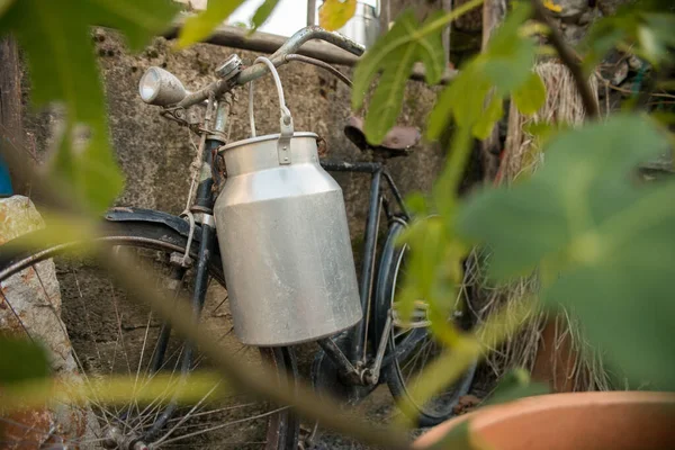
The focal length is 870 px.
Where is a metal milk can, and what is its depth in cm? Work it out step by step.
Position in the image: (284, 237)
Edges: (259, 57), (299, 341)
Span in the image = sqrt((299 - 259)^2 + (341 - 57)^2) = 287 px
Real span ≈ 47.0 cm
Distance from the camera = focal length * real span / span in the image = 870 * 47.0 / 287 = 142.5 cm
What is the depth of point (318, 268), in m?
1.439
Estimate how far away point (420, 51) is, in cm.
76.5
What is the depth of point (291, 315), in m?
1.423
